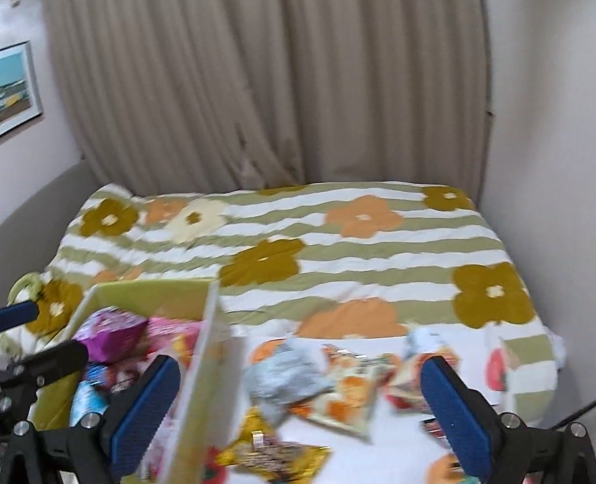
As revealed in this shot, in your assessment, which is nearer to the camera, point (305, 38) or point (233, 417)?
point (233, 417)

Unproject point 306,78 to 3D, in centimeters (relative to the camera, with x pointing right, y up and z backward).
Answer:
(3.9, 80.1, -123.1)

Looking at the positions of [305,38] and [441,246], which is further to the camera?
[305,38]

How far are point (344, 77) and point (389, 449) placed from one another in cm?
139.0

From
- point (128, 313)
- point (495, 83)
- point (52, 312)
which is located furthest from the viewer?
point (495, 83)

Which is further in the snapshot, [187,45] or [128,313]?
[187,45]

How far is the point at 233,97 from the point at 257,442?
135.3 centimetres

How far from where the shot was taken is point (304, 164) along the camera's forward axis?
1.515 metres

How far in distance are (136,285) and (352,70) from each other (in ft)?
4.131

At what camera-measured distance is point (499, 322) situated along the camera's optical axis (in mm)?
615

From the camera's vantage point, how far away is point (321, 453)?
297mm

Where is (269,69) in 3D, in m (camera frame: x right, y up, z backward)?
(-0.133, 0.835, -1.183)

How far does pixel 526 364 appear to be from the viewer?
0.494 meters

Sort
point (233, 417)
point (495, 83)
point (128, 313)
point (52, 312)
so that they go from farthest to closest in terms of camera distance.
1. point (495, 83)
2. point (52, 312)
3. point (128, 313)
4. point (233, 417)

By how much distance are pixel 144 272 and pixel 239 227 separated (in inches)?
17.25

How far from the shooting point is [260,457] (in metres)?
0.277

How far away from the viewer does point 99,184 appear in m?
1.472

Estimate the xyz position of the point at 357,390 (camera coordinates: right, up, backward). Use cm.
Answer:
(7.8, -19.2, -33.0)

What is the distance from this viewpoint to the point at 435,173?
1417mm

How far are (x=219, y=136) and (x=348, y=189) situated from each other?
70.6 cm

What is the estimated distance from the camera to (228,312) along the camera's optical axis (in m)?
0.795

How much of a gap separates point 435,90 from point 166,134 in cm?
144.2

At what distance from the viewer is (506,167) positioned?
1.038 meters
